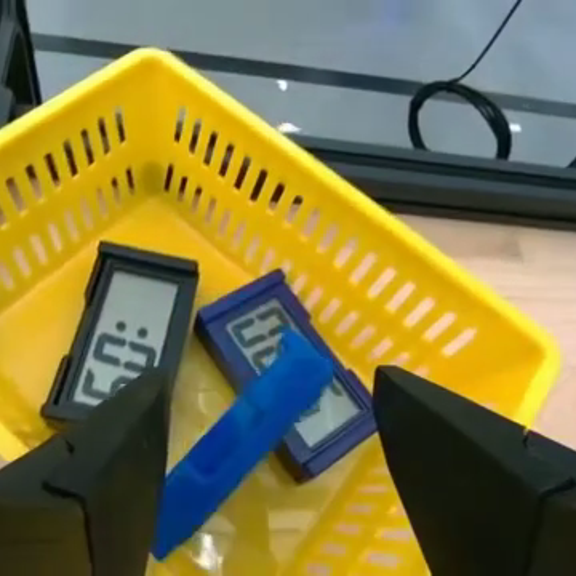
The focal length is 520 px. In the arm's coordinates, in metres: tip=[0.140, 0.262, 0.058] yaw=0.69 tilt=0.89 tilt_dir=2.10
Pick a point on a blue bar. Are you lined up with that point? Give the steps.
Blue bar: at (242, 440)
Where the gripper would land if lowered straight down: (249, 409)
Gap right in the image: about -0.002 m
Gap up in the image: about -0.007 m
Image right, in the arm's axes = (cos(yaw), sin(yaw)) = (cos(0.69), sin(0.69)) = (0.771, 0.637)
Image up, in the arm's axes = (-sin(yaw), cos(yaw)) = (-0.637, 0.771)
Move = gap right * image right + gap up * image up = -0.002 * (0.771, 0.637) + (-0.007) * (-0.637, 0.771) = (0.003, -0.007) m
Target = tip + move = (0.140, 0.262) + (0.003, -0.007) = (0.143, 0.255) m
Distance to move = sqrt(0.003^2 + (-0.007)^2) = 0.008 m
Lined up (within 0.02 m)? 0.008 < 0.02, so yes
